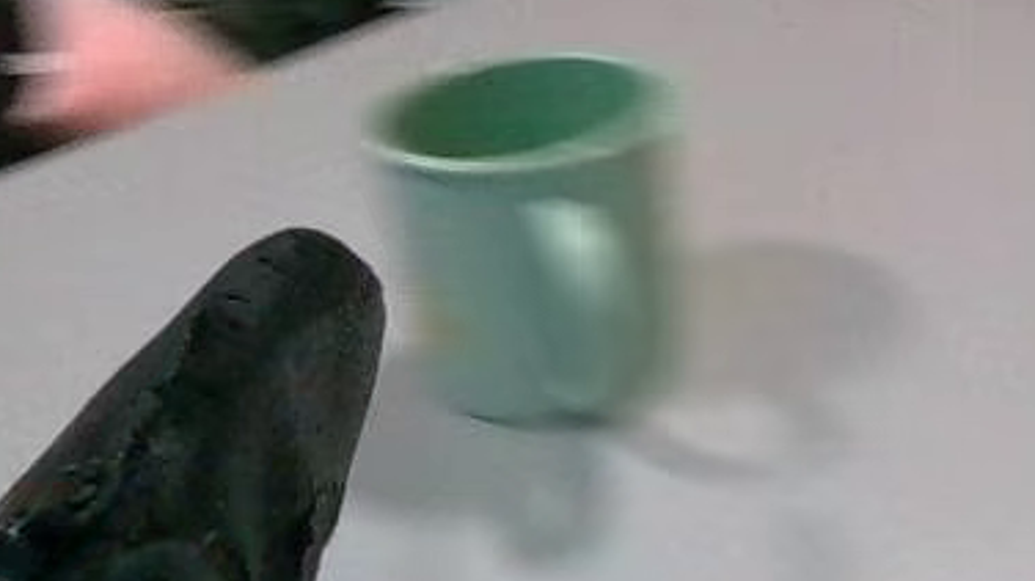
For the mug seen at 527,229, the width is 3 inches.
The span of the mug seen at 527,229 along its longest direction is 4 inches.
